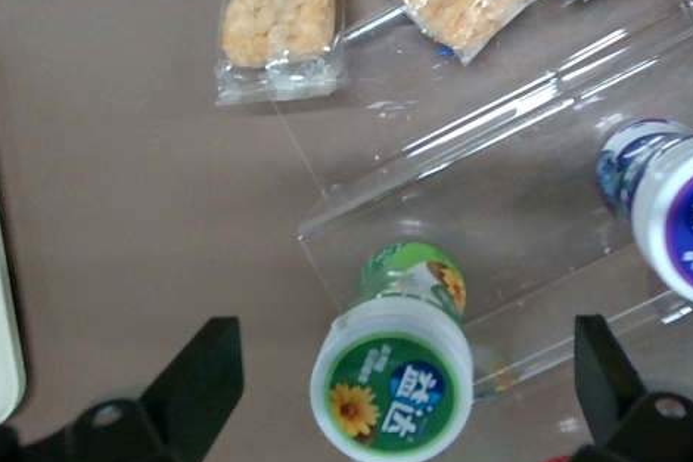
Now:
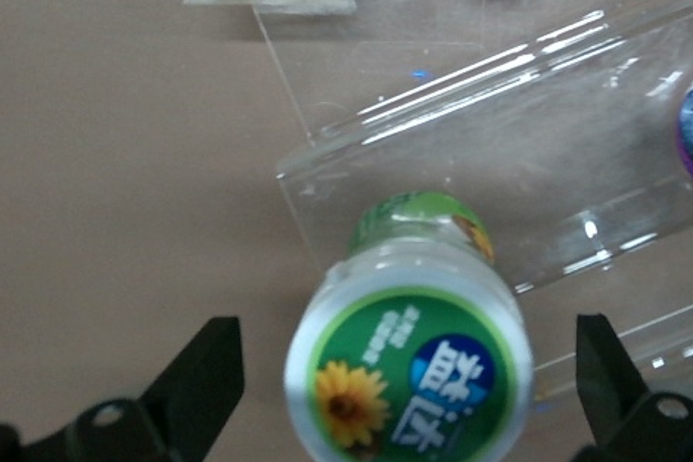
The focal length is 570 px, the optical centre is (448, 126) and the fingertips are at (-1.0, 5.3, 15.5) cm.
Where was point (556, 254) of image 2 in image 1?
[514, 279]
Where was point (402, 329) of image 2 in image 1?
[381, 360]
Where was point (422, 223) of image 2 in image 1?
[400, 277]
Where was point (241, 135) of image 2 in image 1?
[269, 192]
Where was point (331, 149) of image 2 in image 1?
[337, 214]
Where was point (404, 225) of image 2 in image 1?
[388, 278]
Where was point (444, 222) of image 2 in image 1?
[419, 270]
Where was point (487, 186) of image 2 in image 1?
[458, 231]
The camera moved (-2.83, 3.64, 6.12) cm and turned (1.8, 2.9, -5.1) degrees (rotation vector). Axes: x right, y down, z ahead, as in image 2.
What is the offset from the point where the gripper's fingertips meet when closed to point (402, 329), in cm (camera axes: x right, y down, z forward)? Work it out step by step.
In image 1: (381, 360)
Lens distortion: small
Without the rotation = (381, 360) rotated by (-1.8, -2.9, 5.1) degrees = (329, 375)
Shift in x = 329 - 402 = -73 px
Pixels from centre = 329 - 448 = -119 px
Depth = (focal length * move right - pixels from centre * move ahead) / shift = (570 * (-2.83) - (-119) * 6.12) / (-73) = (-1613.1 - (-728.28)) / (-73) = -884.82 / (-73) = 12.1 cm
Right of the camera = (x - centre x) * depth / focal length = (402 - 448) * 12.1 / 570 = -1.0 cm
Down from the camera = (y - centre y) * depth / focal length = (329 - 126) * 12.1 / 570 = 4.3 cm
Offset = (right, down, depth) - fingertips = (-1.0, 4.3, 12.1) - (-1.0, 5.3, 15.5) = (0.0, -1.0, -3.4) cm
Between the fingers? maybe
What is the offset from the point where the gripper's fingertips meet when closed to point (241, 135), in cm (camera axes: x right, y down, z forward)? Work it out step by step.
In image 1: (269, 192)
Lens distortion: small
Without the rotation = (269, 192) rotated by (-1.8, -2.9, 5.1) degrees = (230, 194)
Shift in y = 194 - 135 = 59 px
Pixels from centre = 194 - 126 = 68 px
Depth = (focal length * move down - pixels from centre * move ahead) / shift = (570 * 3.64 - 68 * 6.12) / 59 = (2074.8 - 416.16) / 59 = 1658.64 / 59 = 28.1 cm
Right of the camera = (x - centre x) * depth / focal length = (241 - 448) * 28.1 / 570 = -10.2 cm
Down from the camera = (y - centre y) * depth / focal length = (135 - 126) * 28.1 / 570 = 0.4 cm
Offset = (right, down, depth) - fingertips = (-10.2, 0.4, 28.1) - (-1.0, 5.3, 15.5) = (-9.2, -4.9, 12.6) cm
Between the fingers? no
